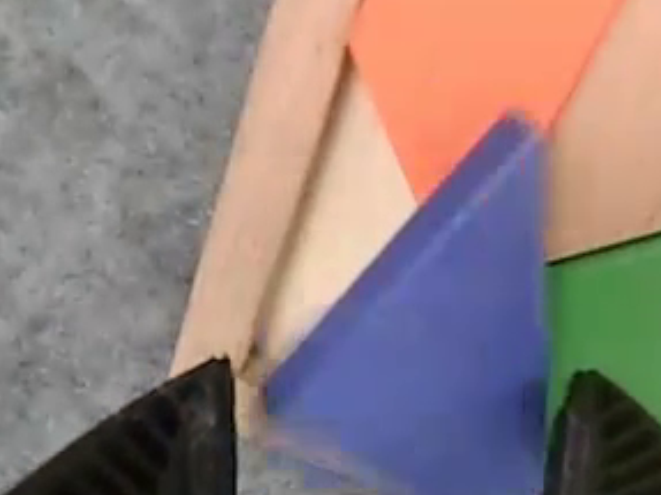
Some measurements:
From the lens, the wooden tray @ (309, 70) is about 13.0 centimetres away.
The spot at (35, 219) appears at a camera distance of 15.3 centimetres.
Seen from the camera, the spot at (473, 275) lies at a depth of 12.3 centimetres.
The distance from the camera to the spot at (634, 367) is 14.1 centimetres.
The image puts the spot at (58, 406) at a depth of 16.9 centimetres.
